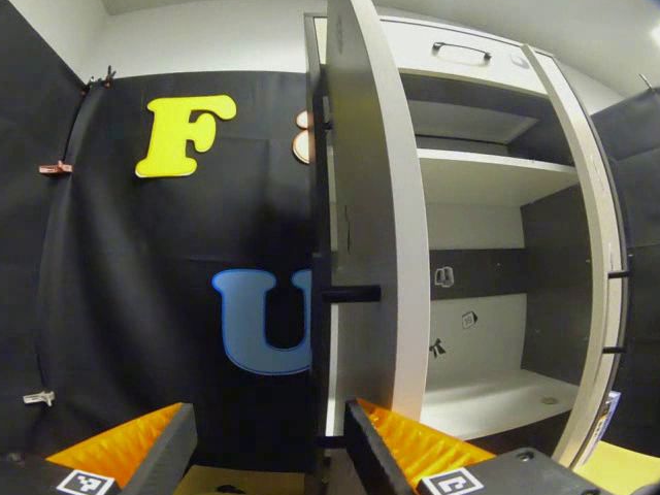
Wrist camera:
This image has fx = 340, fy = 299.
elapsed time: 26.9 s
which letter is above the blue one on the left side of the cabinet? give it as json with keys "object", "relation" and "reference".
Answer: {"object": "yellow letter f", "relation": "above", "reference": "blue letter u"}
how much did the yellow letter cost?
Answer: i can't tell its price from a photo.
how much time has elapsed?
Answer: 26.9 s have elapsed.
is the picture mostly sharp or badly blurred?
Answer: mostly sharp
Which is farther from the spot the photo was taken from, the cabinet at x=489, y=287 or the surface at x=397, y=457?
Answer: cabinet at x=489, y=287
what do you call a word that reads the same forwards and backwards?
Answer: it's called a palindrome.
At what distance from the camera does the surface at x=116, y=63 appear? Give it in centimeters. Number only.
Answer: 95.9
